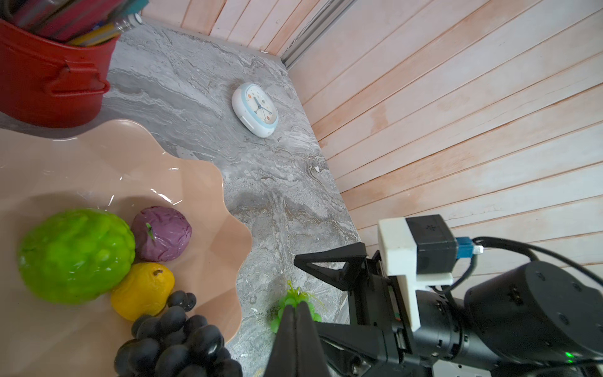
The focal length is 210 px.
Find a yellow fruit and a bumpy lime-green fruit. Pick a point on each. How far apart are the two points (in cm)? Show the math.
Yellow fruit: at (139, 296), depth ≈ 19.1 cm
Bumpy lime-green fruit: at (76, 253), depth ≈ 15.7 cm
Difference across the image ≈ 5.0 cm
Depth difference = 19.1 − 15.7 = 3.4 cm
Straight-line distance = √(difference across the image² + depth difference²) = √(5.0² + 3.4²) = 6.0 cm
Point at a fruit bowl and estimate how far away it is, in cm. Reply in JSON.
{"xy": [107, 169], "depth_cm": 21.9}
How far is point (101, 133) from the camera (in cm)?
20.3
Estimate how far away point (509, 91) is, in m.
0.470
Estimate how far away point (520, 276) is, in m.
0.158
